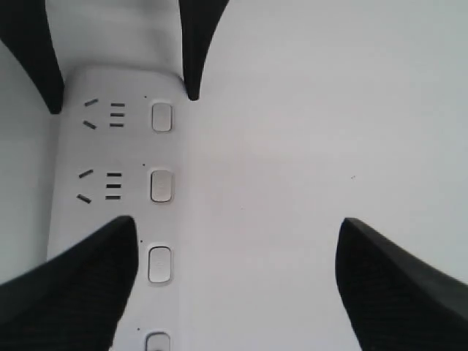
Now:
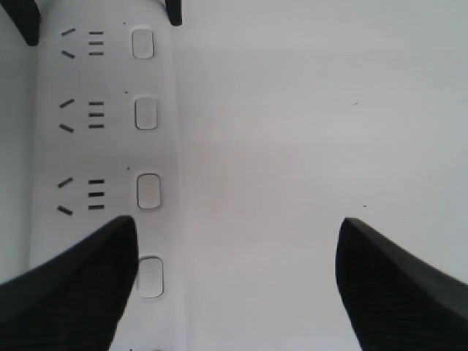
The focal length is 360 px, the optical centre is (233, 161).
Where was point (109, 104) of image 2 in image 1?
[126, 176]
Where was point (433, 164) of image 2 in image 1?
[424, 241]
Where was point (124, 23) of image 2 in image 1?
[145, 97]
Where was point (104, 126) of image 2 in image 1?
[120, 197]
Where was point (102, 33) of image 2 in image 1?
[124, 105]
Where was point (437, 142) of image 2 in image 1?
[428, 220]
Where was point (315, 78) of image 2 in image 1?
[318, 152]
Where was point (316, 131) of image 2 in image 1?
[318, 205]
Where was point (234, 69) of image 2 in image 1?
[243, 140]
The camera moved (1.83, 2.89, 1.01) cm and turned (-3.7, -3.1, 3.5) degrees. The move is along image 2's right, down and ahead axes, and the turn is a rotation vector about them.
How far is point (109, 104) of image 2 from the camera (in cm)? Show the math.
Match in image 1: (126, 176)
Lens distortion: small
Without the rotation = (126, 176) rotated by (3.7, 3.1, -3.5) degrees = (147, 159)
Parallax in y = 159 - 104 = 55 px
Pixels from centre = 159 - 161 = -2 px
Depth = (focal length · move down - pixels from centre · move ahead) / parallax = (360 · 2.89 - (-2) · 1.01) / 55 = (1040.4 - (-2.02)) / 55 = 1042.42 / 55 = 19.0 cm
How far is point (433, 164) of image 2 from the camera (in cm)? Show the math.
Match in image 1: (424, 241)
Lens distortion: small
Without the rotation = (424, 241) rotated by (3.7, 3.1, -3.5) degrees = (451, 206)
Parallax in y = 206 - 164 = 42 px
Pixels from centre = 206 - 161 = 45 px
Depth = (focal length · move down - pixels from centre · move ahead) / parallax = (360 · 2.89 - 45 · 1.01) / 42 = (1040.4 - 45.45) / 42 = 994.95 / 42 = 23.7 cm
